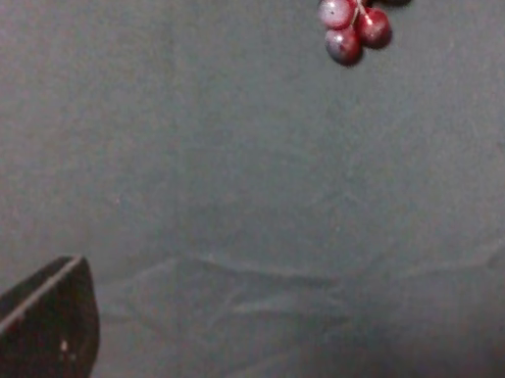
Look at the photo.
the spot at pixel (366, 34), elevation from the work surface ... 17 millimeters
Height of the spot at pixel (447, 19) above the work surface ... 0 millimeters
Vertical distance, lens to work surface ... 329 millimeters
